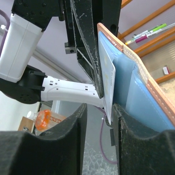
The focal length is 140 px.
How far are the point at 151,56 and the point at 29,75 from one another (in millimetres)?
483

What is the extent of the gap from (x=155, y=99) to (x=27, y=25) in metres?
0.258

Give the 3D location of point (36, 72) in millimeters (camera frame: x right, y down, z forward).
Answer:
(-139, -41, 406)

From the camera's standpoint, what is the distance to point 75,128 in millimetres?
85

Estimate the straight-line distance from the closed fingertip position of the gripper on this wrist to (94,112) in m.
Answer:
0.540

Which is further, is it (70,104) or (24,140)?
(70,104)

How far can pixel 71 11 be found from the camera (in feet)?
0.541

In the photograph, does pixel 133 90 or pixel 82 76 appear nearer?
pixel 133 90

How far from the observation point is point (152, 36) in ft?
1.416

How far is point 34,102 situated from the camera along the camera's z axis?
0.422 meters

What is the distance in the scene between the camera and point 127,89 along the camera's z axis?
122 millimetres

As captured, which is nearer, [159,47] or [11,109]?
[159,47]

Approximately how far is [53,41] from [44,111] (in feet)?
1.075

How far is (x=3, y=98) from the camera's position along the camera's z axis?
8.872 ft

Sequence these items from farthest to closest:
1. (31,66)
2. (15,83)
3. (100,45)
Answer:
(31,66), (15,83), (100,45)

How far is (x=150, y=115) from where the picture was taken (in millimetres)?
92

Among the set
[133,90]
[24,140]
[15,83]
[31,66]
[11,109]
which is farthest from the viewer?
[11,109]

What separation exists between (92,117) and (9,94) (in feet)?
1.253

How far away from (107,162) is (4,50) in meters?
0.466

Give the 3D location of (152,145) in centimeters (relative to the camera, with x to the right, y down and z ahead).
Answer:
(1.8, 1.6, 3.8)

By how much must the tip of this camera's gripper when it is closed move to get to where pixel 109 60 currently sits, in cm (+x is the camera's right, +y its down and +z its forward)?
(0.7, -4.1, -2.4)

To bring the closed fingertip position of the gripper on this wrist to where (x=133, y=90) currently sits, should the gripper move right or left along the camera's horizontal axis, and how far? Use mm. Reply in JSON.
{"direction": "right", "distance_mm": 23}

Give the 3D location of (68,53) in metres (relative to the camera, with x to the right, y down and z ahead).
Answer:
(-0.029, -0.052, 0.222)

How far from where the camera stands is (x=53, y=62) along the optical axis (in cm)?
73.3

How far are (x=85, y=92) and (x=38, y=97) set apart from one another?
0.134 meters

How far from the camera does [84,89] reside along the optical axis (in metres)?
0.443

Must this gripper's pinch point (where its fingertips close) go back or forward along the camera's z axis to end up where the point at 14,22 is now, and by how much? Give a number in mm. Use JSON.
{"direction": "forward", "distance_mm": 111}
